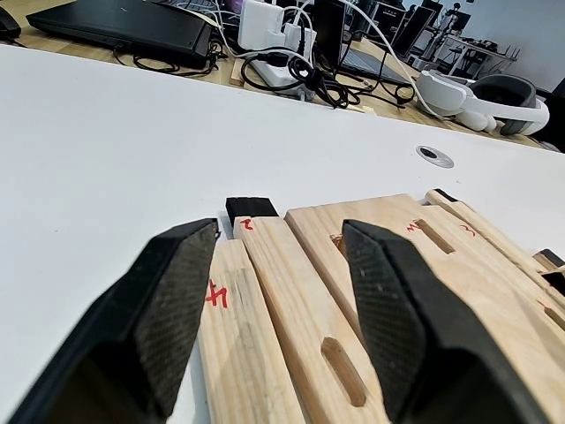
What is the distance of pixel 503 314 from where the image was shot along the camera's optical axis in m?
0.173

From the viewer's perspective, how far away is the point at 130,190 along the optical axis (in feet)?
0.663

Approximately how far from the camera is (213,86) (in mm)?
391

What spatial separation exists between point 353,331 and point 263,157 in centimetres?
20.0

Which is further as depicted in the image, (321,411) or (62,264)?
(62,264)

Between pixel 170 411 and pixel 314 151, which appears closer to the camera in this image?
pixel 170 411

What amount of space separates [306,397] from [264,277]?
0.198ft

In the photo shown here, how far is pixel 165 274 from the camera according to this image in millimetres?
64

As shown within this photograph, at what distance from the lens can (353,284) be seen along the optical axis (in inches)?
3.62

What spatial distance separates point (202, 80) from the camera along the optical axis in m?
0.420

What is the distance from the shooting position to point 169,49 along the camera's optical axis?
0.424m

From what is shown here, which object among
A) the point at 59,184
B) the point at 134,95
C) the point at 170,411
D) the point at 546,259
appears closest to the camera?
the point at 170,411

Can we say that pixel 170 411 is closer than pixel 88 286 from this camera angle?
Yes

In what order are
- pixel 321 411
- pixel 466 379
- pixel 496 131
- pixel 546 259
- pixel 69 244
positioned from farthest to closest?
pixel 496 131 > pixel 546 259 > pixel 69 244 > pixel 321 411 > pixel 466 379

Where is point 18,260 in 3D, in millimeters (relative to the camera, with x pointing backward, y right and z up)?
(-144, -142, -22)

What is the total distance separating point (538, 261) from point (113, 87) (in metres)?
0.468

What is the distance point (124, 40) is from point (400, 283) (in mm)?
522

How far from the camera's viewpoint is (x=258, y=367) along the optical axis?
0.118 meters

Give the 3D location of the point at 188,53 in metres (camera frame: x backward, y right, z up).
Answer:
(-0.431, -0.147, 0.265)

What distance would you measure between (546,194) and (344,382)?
19.80 inches

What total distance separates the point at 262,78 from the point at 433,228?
1.328 feet

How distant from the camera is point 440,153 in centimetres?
43.2

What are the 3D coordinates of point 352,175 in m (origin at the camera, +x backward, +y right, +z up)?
(-0.309, 0.083, 0.051)
